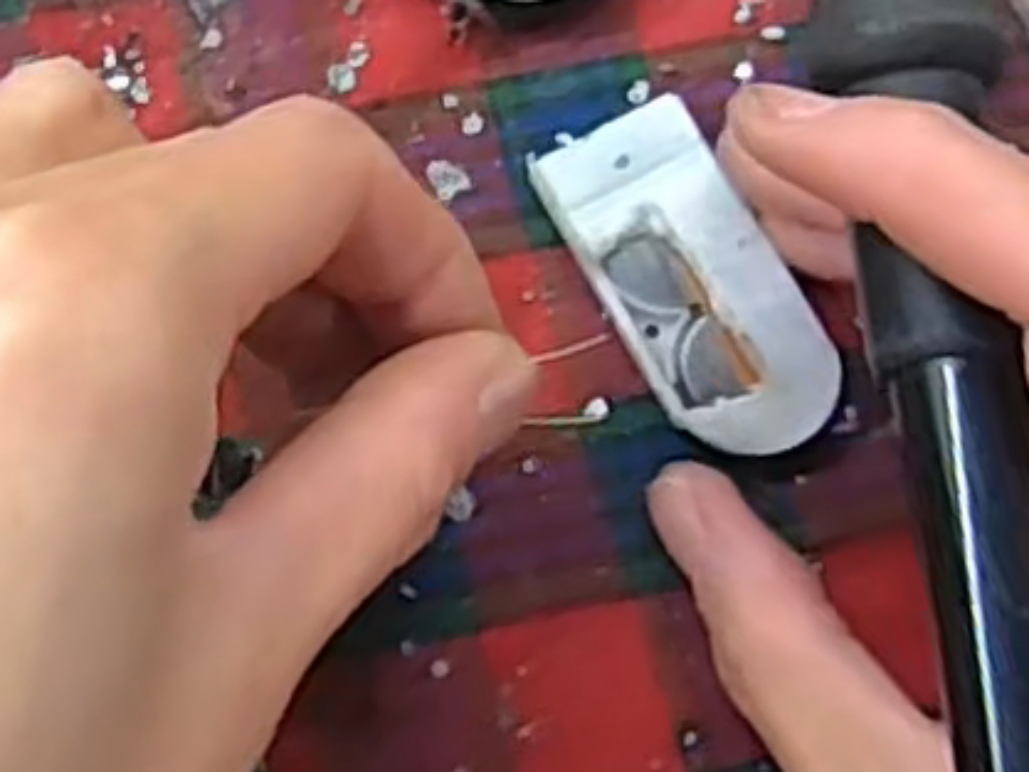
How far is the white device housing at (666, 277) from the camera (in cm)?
21.4
